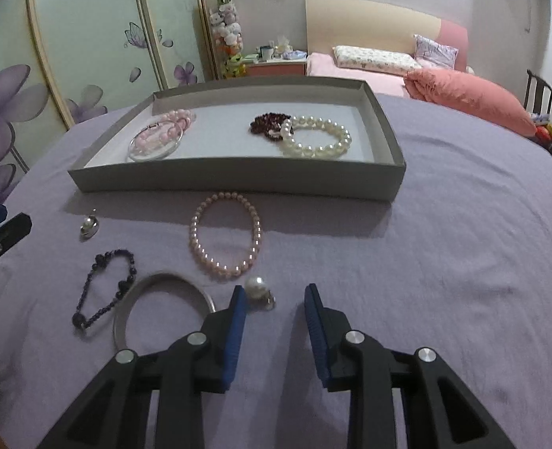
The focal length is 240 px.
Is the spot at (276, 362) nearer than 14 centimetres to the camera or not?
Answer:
yes
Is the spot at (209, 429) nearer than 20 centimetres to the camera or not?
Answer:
yes
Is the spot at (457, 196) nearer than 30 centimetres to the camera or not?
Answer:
yes
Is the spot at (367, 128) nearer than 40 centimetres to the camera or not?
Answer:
yes
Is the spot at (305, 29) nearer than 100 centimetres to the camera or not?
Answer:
no
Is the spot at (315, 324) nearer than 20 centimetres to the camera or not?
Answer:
yes
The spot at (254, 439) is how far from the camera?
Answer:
7.8 centimetres
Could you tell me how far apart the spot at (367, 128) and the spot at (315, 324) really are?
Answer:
21.9 centimetres
